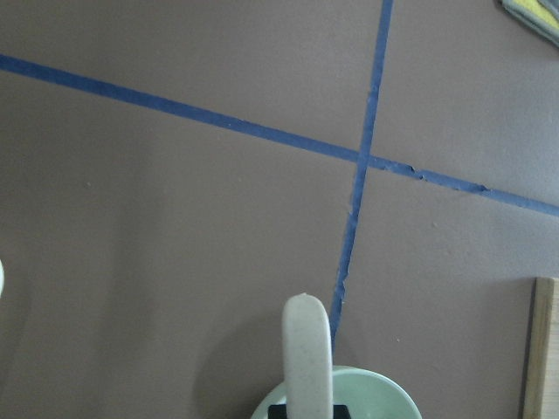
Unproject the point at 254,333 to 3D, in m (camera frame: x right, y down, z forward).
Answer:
(-0.019, 0.092, 0.305)

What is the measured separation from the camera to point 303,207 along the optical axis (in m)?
0.320

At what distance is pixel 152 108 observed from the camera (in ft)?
0.938

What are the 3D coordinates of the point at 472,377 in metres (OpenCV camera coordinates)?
(0.176, 0.151, 0.370)

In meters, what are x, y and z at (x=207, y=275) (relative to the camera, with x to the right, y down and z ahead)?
(-0.053, 0.046, 0.295)

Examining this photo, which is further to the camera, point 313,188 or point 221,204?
point 313,188

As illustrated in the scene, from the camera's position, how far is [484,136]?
381 mm

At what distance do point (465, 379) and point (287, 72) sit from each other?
1.020ft

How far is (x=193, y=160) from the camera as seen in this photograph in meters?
0.294

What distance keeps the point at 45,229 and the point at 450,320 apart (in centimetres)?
33.1

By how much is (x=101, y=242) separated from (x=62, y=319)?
0.182 ft

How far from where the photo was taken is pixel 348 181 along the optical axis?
0.334 meters

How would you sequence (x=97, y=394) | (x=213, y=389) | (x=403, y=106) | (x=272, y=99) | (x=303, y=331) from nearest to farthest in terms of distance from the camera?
(x=303, y=331), (x=97, y=394), (x=213, y=389), (x=272, y=99), (x=403, y=106)

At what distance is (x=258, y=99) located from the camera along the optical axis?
12.26 inches

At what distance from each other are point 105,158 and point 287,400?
20.6 centimetres

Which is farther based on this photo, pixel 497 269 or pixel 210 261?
pixel 497 269

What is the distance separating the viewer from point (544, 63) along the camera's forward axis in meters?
0.409

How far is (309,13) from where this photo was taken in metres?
0.327

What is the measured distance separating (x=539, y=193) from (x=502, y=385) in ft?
0.621

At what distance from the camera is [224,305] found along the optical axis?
0.981 ft

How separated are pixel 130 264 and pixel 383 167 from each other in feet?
0.702

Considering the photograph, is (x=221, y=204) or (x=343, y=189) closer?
(x=221, y=204)

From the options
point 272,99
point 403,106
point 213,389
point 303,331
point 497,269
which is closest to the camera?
point 303,331
